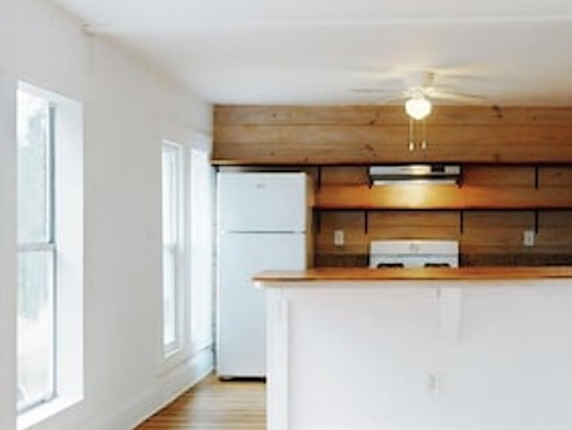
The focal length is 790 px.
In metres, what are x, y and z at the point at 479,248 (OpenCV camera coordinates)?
(1.74, 0.30, 6.92)

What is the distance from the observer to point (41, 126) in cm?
427

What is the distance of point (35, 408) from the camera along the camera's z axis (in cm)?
406

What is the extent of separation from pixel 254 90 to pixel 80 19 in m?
2.12

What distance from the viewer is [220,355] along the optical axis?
649 cm

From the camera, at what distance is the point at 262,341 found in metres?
6.44

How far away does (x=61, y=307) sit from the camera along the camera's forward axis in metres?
4.31

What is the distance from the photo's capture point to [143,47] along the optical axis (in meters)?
4.87

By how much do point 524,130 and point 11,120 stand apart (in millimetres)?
4480

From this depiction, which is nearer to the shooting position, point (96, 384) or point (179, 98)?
point (96, 384)

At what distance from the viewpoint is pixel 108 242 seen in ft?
15.4

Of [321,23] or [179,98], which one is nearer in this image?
[321,23]

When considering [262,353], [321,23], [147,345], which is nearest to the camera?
[321,23]

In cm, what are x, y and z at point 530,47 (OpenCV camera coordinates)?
(144, -98, 451)

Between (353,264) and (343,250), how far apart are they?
0.16 meters

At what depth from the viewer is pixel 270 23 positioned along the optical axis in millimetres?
4135

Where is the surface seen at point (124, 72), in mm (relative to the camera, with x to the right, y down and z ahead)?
(-960, -868, 4986)

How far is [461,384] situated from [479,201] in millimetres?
2855

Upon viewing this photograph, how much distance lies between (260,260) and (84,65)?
8.50 feet

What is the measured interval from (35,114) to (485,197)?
3951 mm

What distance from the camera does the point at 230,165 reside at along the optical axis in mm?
6870

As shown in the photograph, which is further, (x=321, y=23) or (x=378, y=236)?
(x=378, y=236)

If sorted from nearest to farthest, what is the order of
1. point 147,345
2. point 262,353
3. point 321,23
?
point 321,23, point 147,345, point 262,353
